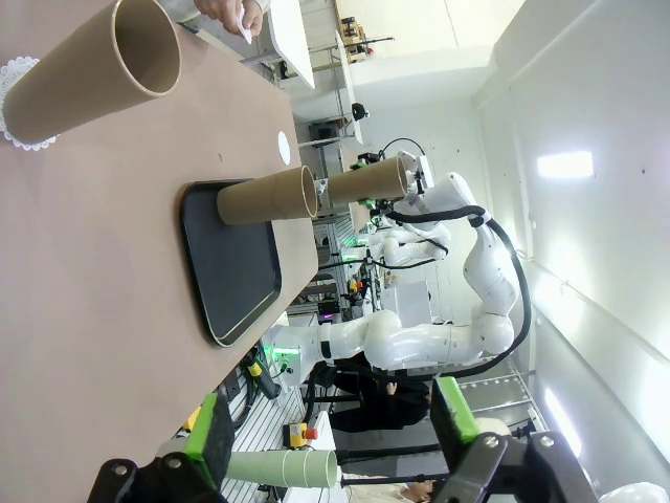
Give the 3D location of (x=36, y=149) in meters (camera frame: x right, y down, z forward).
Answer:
(-0.279, -0.100, 0.267)

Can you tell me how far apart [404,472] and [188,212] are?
3.79 meters

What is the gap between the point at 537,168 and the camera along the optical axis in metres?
3.47

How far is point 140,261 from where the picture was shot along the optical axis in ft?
1.37

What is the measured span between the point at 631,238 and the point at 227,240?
2622 millimetres

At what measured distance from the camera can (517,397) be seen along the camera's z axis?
4.07 meters

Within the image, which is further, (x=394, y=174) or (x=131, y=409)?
(x=394, y=174)

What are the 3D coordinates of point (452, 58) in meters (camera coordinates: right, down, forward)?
(1.336, -2.236, 3.750)

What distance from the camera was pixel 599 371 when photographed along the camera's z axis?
8.256 ft

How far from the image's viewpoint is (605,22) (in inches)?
68.05

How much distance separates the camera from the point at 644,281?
192.7cm

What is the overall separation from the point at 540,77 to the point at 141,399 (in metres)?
3.84

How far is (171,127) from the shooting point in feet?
1.65

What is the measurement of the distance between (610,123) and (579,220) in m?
0.96

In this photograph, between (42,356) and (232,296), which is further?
(232,296)

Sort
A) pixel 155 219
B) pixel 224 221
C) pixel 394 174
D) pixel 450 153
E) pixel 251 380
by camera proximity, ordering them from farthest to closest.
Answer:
pixel 450 153
pixel 251 380
pixel 394 174
pixel 224 221
pixel 155 219

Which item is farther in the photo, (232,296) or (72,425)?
(232,296)

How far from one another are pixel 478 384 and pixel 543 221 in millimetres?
2264

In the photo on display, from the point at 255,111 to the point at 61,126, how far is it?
2.161 feet

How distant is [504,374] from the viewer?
451.4 centimetres

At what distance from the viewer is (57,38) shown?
10.85 inches

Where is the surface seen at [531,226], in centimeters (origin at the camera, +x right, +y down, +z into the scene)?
(216.7, -32.5, 379.7)

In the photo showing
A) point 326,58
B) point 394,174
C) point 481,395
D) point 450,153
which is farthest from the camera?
point 450,153
